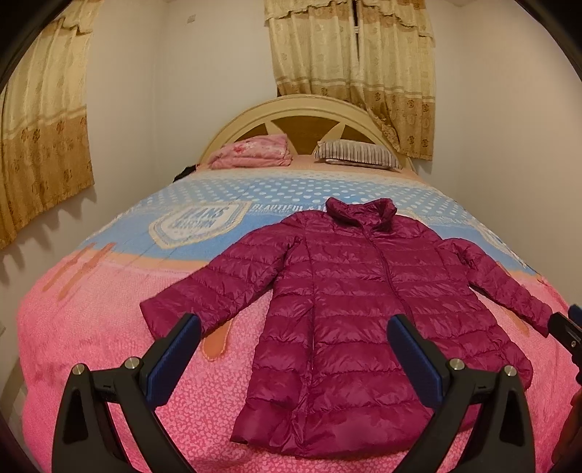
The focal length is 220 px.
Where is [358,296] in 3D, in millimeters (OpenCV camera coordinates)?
(106, 68, 350)

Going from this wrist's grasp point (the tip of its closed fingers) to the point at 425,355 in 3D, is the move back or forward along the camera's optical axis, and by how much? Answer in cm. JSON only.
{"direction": "back", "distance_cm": 6.2}

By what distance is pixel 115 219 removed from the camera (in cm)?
72.0

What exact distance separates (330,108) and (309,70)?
39.7cm

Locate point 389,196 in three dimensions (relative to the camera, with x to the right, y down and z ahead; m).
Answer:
(0.414, -0.249, 0.891)

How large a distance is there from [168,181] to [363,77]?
6.753ft

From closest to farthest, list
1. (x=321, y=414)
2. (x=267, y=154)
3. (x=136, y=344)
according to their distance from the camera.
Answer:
1. (x=321, y=414)
2. (x=136, y=344)
3. (x=267, y=154)

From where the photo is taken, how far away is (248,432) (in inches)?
6.17

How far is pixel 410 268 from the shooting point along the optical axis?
42.2 centimetres

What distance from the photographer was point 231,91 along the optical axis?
1.538m

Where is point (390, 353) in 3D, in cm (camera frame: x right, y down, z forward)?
(12.6, 12.8, 25.3)

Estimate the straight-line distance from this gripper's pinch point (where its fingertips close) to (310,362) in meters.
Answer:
0.159

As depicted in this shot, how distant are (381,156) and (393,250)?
121.4 centimetres

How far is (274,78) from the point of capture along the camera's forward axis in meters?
1.470

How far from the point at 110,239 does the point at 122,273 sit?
0.859 ft

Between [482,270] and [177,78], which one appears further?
[177,78]

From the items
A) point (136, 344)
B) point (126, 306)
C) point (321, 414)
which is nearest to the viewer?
point (321, 414)

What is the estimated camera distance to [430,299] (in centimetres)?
34.0

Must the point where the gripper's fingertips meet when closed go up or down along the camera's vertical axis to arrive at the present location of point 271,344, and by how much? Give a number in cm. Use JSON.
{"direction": "down", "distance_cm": 7.9}

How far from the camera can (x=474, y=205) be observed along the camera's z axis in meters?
1.557

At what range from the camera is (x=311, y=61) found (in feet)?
4.450

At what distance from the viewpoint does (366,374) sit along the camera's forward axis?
0.746ft

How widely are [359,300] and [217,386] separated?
241 millimetres

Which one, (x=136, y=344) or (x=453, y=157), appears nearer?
(x=136, y=344)

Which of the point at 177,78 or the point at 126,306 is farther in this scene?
the point at 177,78

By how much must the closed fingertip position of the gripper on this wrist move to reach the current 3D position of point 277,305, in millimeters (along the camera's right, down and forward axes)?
(-23, 44, 207)

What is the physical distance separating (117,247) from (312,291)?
575 mm
